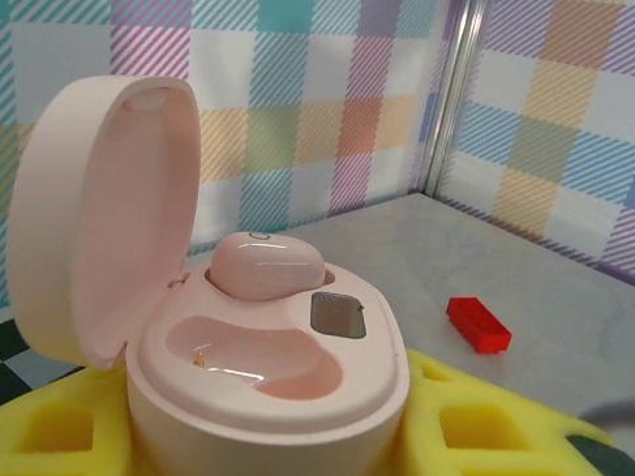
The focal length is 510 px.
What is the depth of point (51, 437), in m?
0.067
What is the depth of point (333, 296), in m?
0.087
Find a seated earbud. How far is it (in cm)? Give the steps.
Location: (256, 266)
Opposite edges: (211, 262), (324, 274)
Span in pixels = √((324 − 211)² + (274 − 262)²) = 114 px
Actual span ≈ 2.0 cm
Distance = focal length × actual span / span in pixels = 510 × 2.0 / 114 = 8.9 cm
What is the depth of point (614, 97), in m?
0.711
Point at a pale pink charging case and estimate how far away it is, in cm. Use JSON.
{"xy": [262, 401], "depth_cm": 5.7}
